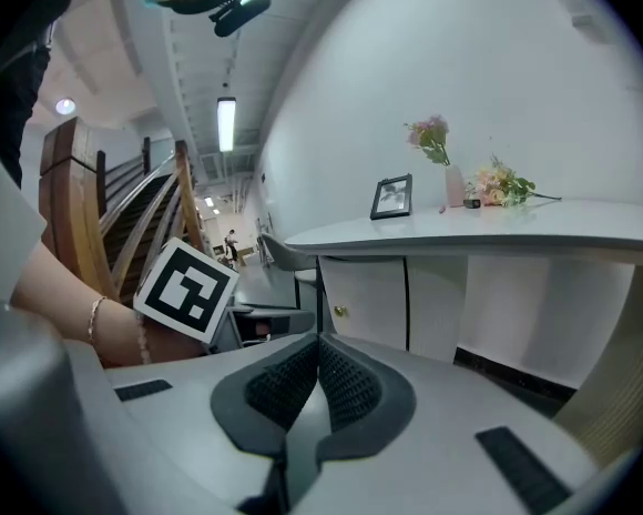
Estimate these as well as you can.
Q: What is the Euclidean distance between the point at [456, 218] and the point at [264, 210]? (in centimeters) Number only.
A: 377.5
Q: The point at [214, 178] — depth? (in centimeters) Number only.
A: 354.6
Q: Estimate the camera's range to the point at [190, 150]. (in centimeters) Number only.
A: 208.5
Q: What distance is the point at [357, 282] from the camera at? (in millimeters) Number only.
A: 326
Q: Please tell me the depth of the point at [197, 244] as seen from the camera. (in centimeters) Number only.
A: 204.8
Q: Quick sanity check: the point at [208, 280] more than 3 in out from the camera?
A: Yes.
